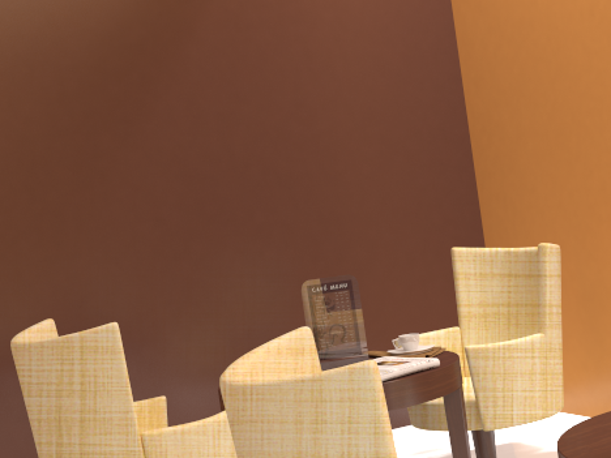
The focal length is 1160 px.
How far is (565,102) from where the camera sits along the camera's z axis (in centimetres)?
540

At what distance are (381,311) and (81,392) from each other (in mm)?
2700

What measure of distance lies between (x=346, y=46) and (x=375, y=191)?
75cm

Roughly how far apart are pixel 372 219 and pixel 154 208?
1.17 m

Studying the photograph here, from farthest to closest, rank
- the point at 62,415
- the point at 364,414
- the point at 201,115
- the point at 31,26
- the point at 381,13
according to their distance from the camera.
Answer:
the point at 381,13 → the point at 201,115 → the point at 31,26 → the point at 62,415 → the point at 364,414

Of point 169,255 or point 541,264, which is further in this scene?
point 169,255

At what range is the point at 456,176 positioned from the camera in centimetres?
614

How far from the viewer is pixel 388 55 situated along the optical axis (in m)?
6.00

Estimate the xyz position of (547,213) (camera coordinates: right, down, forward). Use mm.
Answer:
(1176, -76, 5644)

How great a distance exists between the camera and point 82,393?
3438 millimetres

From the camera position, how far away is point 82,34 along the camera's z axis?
208 inches

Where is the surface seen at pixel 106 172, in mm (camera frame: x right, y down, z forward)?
(-914, -257, 5299)

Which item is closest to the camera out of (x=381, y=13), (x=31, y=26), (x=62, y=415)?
(x=62, y=415)

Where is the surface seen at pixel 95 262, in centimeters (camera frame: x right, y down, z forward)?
(-95, 15, 525)

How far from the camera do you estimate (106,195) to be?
529 cm

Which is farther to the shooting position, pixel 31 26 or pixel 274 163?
pixel 274 163

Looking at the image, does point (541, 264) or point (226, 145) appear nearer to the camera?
point (541, 264)

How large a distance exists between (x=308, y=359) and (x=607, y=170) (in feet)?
10.2

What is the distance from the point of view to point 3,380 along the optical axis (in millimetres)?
4989

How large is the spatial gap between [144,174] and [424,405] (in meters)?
1.77

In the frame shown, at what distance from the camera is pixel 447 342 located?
4998mm

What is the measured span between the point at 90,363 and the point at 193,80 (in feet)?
7.85

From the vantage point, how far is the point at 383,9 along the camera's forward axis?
6001mm
